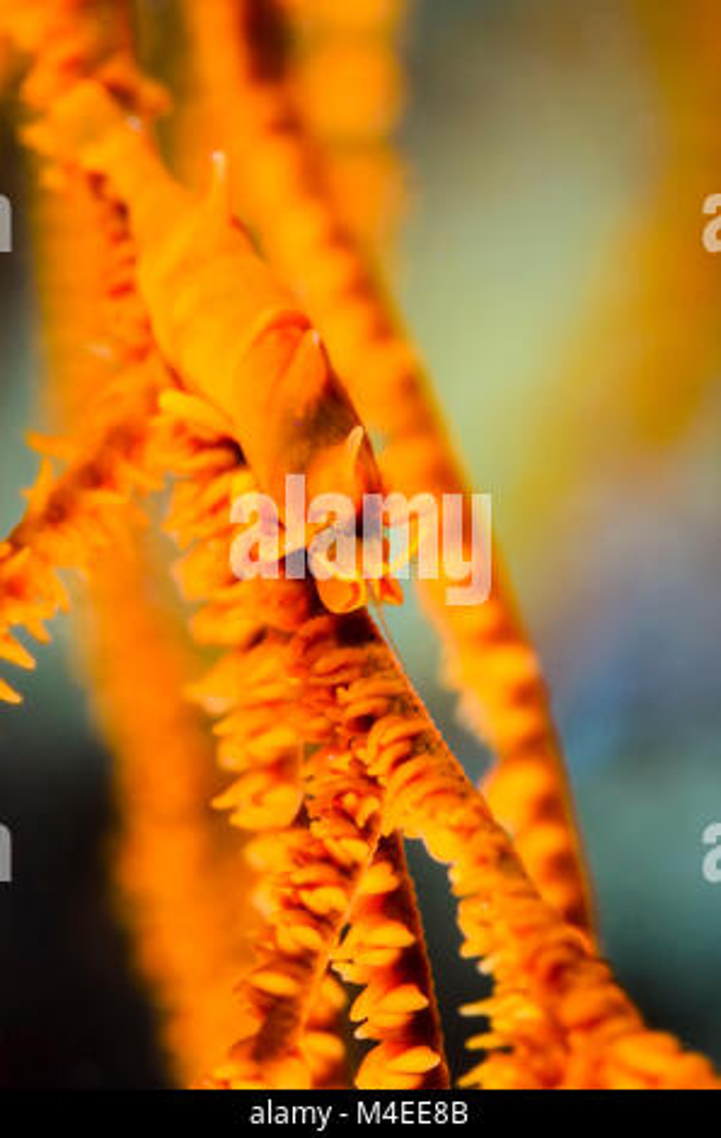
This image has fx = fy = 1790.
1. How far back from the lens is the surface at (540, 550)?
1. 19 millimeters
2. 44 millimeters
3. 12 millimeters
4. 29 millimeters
2
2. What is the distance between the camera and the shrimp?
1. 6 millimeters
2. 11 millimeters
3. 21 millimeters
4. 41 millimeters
4
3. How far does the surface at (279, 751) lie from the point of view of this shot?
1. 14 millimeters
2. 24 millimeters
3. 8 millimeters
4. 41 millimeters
4
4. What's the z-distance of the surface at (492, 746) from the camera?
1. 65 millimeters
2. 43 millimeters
2
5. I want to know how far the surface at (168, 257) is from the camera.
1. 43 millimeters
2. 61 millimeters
1
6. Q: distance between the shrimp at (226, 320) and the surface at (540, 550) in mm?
10 millimeters
